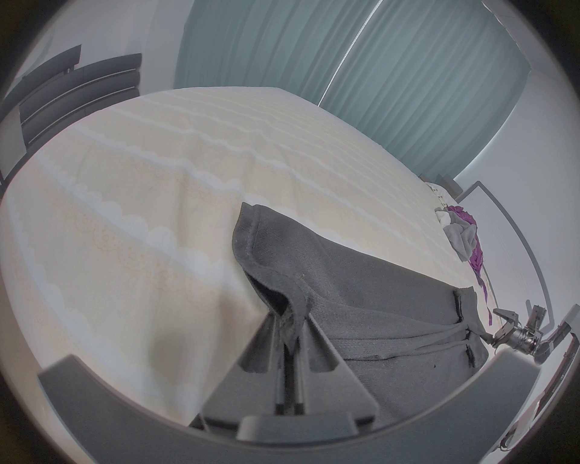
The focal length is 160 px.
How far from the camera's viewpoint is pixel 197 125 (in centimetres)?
19.0

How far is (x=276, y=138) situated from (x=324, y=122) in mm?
454

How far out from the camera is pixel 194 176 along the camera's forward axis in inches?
5.22

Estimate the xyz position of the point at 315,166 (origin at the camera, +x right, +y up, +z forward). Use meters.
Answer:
(0.043, 0.109, 0.244)

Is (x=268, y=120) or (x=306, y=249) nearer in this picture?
(x=306, y=249)

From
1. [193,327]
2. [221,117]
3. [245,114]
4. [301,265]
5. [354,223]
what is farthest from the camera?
[245,114]

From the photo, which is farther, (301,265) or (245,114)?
(245,114)

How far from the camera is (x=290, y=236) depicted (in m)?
0.130

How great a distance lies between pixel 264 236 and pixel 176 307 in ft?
0.250

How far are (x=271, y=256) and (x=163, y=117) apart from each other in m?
0.283

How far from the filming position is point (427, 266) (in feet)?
0.753

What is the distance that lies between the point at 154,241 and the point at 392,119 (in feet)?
5.784

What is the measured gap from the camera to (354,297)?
0.405 ft

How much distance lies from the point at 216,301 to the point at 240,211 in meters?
0.075

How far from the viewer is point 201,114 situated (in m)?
0.216

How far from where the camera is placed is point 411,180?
71.9 centimetres

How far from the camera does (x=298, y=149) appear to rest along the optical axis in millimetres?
259

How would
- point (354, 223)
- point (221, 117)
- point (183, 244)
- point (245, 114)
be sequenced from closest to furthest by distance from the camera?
point (183, 244) < point (354, 223) < point (221, 117) < point (245, 114)

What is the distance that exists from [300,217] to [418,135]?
5.904 ft

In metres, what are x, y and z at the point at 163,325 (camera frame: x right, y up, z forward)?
(-0.071, -0.052, 0.065)

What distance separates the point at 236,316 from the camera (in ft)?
0.279

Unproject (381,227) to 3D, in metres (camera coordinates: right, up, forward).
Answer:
(0.144, 0.008, 0.223)

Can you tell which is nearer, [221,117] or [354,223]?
[354,223]
